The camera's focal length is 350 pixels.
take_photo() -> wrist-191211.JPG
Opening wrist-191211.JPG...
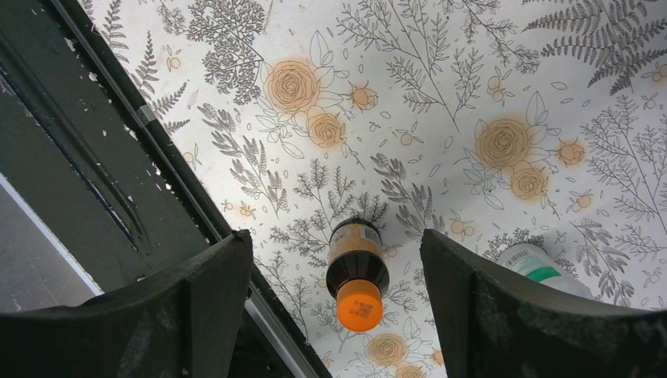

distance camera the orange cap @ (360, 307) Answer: roughly 0.209m
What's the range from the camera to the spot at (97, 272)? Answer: roughly 0.317m
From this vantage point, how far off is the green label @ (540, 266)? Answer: roughly 0.260m
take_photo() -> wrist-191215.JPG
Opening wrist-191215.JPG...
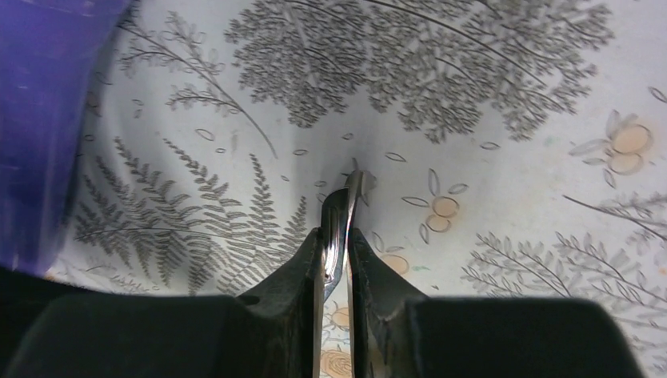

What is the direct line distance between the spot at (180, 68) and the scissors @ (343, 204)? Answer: roughly 0.086m
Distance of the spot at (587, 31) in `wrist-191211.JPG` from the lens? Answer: roughly 0.247m
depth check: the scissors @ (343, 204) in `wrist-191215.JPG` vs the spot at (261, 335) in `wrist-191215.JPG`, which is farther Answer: the scissors @ (343, 204) in `wrist-191215.JPG`
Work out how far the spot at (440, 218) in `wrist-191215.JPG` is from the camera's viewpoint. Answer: roughly 0.136m
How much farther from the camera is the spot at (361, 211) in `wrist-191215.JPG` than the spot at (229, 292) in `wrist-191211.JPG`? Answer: 0.028m
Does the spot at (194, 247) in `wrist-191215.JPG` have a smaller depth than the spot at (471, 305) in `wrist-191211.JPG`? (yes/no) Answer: no
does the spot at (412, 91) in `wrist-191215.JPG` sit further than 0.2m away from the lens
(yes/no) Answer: no
